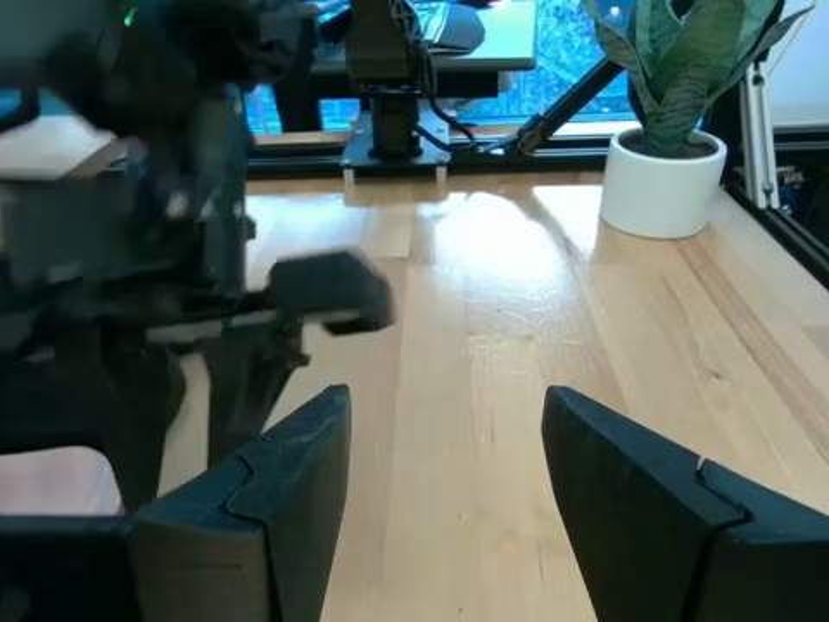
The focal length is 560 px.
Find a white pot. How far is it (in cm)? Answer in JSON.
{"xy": [657, 190], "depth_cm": 48.5}
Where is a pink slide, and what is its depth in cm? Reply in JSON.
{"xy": [54, 482], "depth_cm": 28.1}
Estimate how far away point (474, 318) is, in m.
0.43
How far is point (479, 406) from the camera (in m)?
0.35
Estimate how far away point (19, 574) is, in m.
0.04
